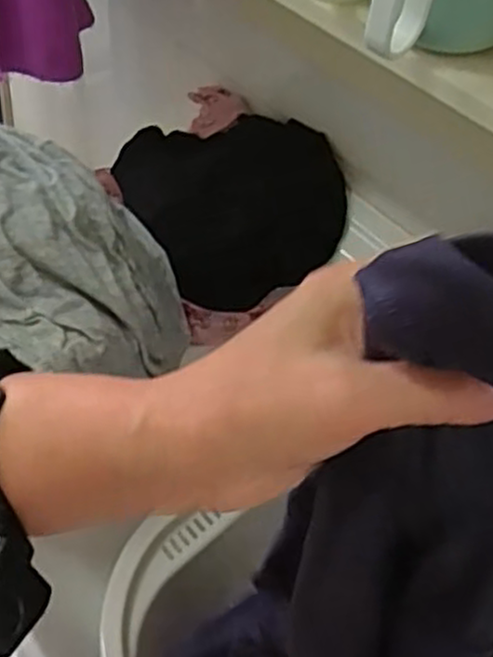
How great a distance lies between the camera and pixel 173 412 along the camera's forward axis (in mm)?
247

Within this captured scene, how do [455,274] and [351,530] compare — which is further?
[351,530]

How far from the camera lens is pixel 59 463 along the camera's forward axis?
259 mm

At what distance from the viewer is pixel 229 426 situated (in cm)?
24.1

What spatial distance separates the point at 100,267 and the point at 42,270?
0.150 feet

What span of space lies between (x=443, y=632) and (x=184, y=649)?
21.7 centimetres

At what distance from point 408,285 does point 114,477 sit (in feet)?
0.399

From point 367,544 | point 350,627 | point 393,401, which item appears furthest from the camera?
point 350,627

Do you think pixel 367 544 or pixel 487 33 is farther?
pixel 487 33

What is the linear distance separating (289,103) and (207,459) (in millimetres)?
524

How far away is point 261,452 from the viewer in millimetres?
241

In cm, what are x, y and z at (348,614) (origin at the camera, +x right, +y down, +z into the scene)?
(3.9, 11.1, 31.0)

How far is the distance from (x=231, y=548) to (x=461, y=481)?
1.134 ft

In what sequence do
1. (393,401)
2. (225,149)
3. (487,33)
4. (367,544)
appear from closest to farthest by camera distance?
(393,401) < (367,544) < (487,33) < (225,149)

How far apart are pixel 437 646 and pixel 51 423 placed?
0.158m

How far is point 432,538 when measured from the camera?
25.5 cm

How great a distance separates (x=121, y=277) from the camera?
53.8 centimetres

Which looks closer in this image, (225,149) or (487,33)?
(487,33)

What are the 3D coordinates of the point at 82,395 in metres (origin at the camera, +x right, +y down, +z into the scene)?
(-0.059, 0.024, 0.263)

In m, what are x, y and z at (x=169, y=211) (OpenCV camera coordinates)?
(-0.065, -0.099, 0.610)

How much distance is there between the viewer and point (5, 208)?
478mm

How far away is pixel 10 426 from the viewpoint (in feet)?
0.852

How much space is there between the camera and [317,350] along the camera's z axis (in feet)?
0.805
